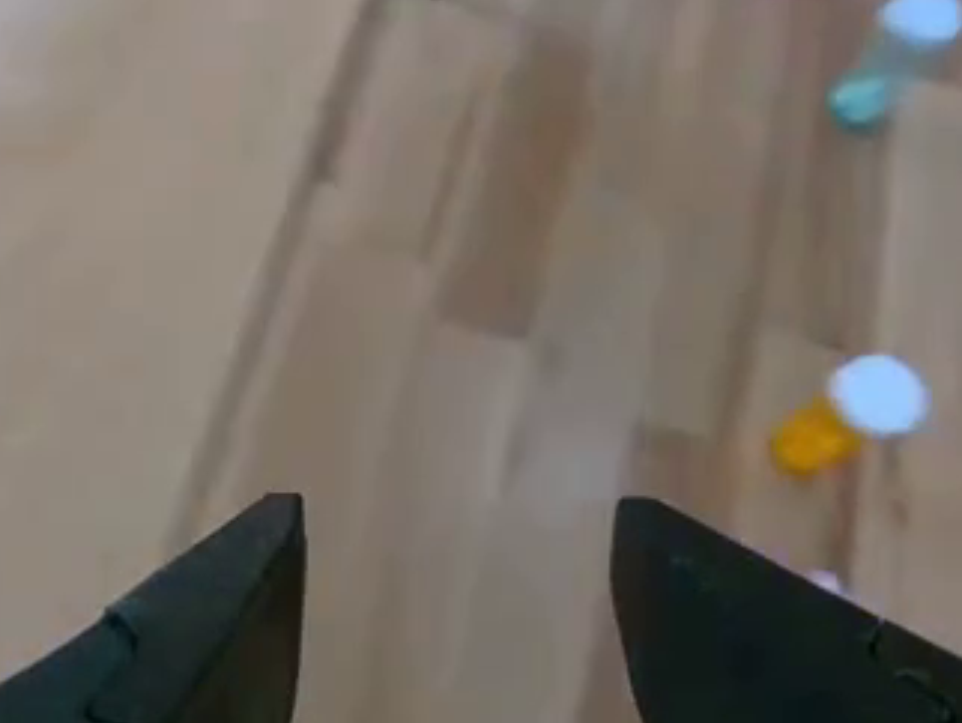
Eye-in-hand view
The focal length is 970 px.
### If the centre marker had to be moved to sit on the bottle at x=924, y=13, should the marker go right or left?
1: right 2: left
1

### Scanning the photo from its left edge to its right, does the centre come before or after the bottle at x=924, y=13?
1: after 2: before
2

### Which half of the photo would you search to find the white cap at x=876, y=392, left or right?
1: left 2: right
2

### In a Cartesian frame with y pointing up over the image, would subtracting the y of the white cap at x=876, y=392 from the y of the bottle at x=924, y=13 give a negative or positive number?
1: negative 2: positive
2

